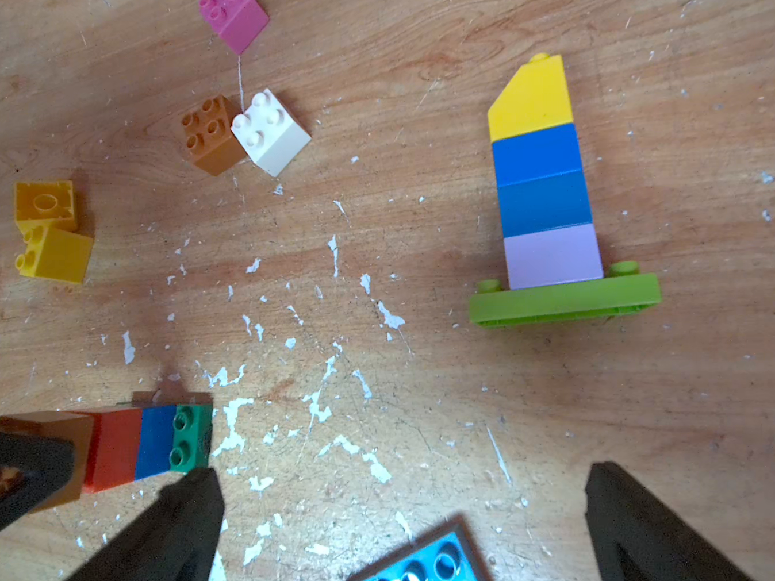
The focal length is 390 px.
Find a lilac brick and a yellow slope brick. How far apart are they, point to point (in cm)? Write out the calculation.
Lilac brick: pixel (553, 254), depth ≈ 14.3 cm
Yellow slope brick: pixel (531, 102), depth ≈ 15.8 cm
Difference in the image plane ≈ 5.8 cm
Depth difference = 15.8 - 14.3 = 1.5 cm
Total distance = √(difference in the image plane² + depth difference²) = √(5.8² + 1.5²) = 6.0 cm
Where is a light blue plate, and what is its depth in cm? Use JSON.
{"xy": [418, 580], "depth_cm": 15.3}
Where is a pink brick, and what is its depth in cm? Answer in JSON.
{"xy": [232, 12], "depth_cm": 24.9}
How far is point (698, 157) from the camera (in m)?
0.162
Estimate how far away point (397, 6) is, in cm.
23.1
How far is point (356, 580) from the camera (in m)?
0.172
